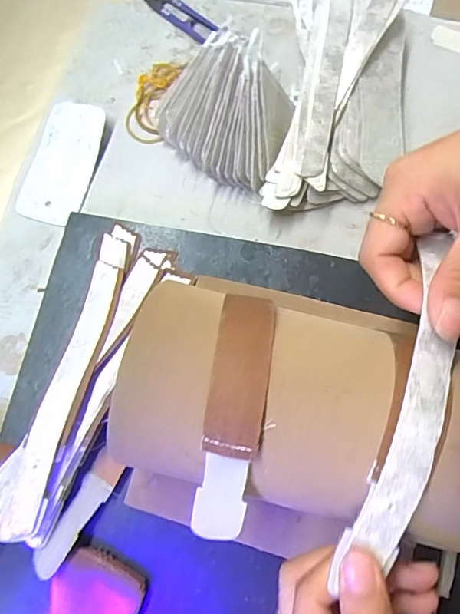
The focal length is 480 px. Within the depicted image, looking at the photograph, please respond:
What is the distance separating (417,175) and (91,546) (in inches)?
11.40

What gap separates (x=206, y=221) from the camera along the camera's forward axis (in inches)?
15.19

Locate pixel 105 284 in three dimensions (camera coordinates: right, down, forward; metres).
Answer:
(-0.088, -0.016, 0.336)

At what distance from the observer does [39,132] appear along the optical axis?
1.329ft

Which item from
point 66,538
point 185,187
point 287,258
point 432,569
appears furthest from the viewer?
point 185,187

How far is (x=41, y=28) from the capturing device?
0.428 metres

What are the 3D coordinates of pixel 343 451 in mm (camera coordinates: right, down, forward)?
(48, 62, 203)

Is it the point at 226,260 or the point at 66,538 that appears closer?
the point at 66,538

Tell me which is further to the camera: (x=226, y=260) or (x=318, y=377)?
(x=226, y=260)

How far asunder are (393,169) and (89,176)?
0.260m

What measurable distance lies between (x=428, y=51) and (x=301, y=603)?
0.430 metres

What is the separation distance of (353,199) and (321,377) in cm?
21.4

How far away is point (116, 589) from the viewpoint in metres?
0.301

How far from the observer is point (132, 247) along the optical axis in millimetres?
354

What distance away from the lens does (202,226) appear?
1.262 ft

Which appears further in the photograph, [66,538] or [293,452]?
[66,538]

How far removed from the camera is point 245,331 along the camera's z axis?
0.215m

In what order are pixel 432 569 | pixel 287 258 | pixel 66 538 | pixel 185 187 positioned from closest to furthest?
pixel 432 569 < pixel 66 538 < pixel 287 258 < pixel 185 187

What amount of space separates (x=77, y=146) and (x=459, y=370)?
1.085 ft

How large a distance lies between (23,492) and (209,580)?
13.0 centimetres

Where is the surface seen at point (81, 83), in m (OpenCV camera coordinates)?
(-0.129, -0.195, 0.415)

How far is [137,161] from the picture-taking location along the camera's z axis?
400mm

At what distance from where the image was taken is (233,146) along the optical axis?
36.3 cm
